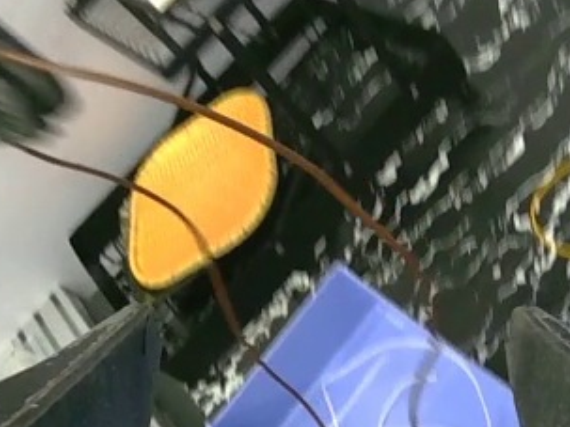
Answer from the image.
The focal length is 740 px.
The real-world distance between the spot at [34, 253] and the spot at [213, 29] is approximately 0.45 m.
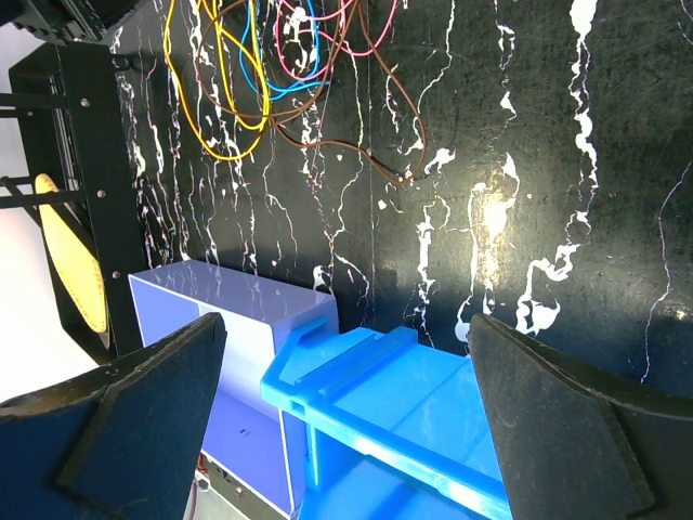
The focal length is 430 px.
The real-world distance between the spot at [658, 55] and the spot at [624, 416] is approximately 0.18 m.
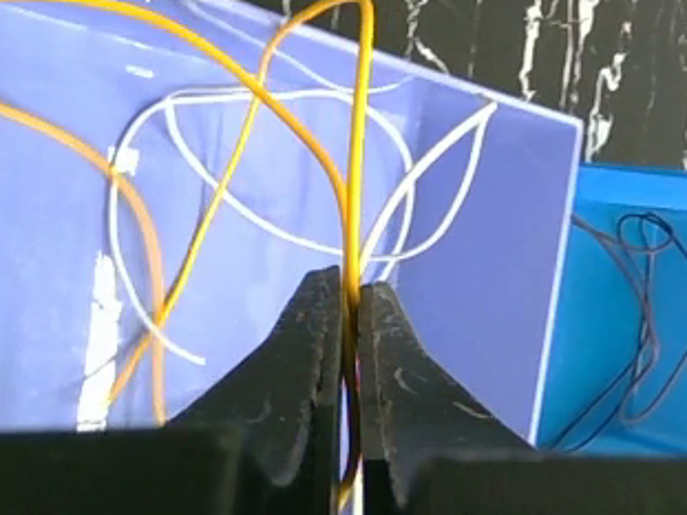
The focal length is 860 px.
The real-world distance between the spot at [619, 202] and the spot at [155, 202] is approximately 0.16 m.
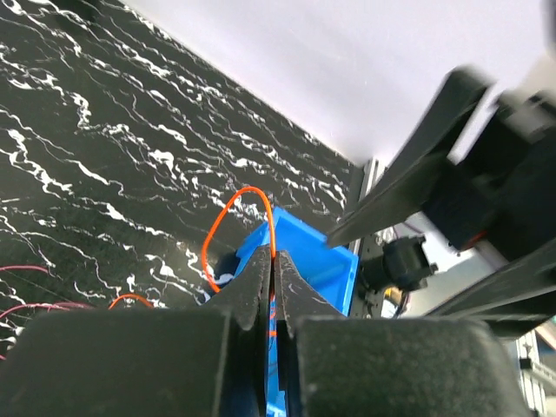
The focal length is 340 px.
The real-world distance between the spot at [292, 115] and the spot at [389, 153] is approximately 0.26 m.
